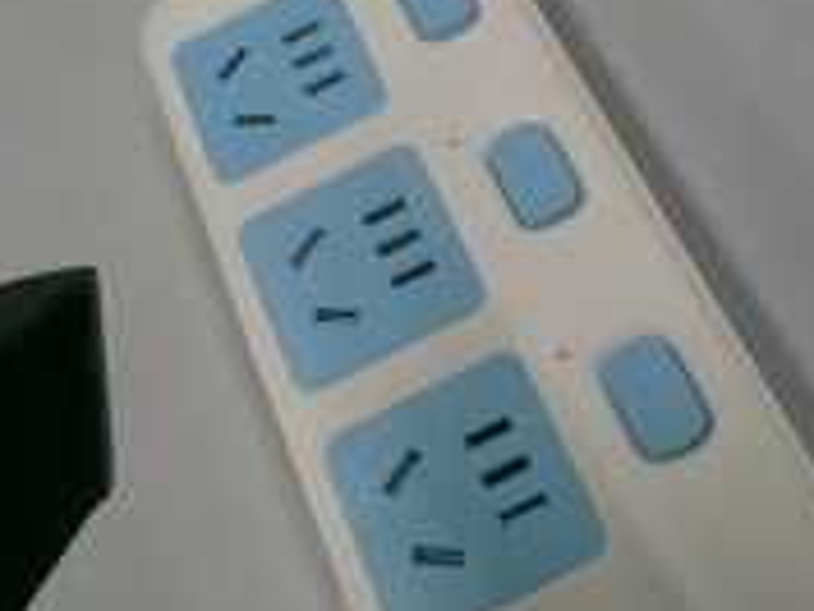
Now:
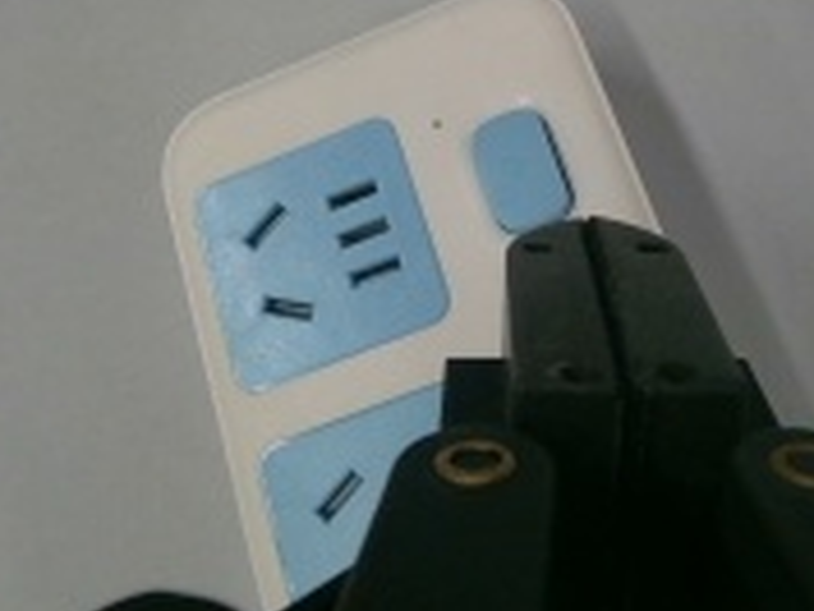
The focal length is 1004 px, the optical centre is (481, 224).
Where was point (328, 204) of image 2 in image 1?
[283, 41]
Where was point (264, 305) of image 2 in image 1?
[235, 121]
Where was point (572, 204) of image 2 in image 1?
[476, 12]
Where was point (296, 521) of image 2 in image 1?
[272, 272]
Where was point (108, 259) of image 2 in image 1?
[91, 157]
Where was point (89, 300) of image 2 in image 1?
[76, 192]
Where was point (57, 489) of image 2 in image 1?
hidden
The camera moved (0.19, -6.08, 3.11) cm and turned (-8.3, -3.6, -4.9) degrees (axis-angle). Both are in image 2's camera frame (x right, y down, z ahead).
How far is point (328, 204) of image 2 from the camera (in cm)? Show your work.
In image 1: (283, 41)
Lens distortion: small
With the camera's turn undone = (283, 41) rotated by (8.3, 3.6, 4.9) degrees = (365, -126)
Shift in y = -126 - 204 = -330 px
Pixels from centre = -126 - 224 = -350 px
Depth = (focal length × move down - pixels from centre × move ahead) / shift = (1004 × (-6.08) - (-350) × 3.11) / (-330) = (-6104.32 - (-1088.5)) / (-330) = -5015.82 / (-330) = 15.2 cm
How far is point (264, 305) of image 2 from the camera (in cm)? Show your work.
In image 1: (235, 121)
Lens distortion: small
With the camera's turn undone = (235, 121) rotated by (8.3, 3.6, 4.9) degrees = (311, -45)
Shift in y = -45 - 305 = -350 px
Pixels from centre = -45 - 224 = -269 px
Depth = (focal length × move down - pixels from centre × move ahead) / shift = (1004 × (-6.08) - (-269) × 3.11) / (-350) = (-6104.32 - (-836.59)) / (-350) = -5267.73 / (-350) = 15.1 cm
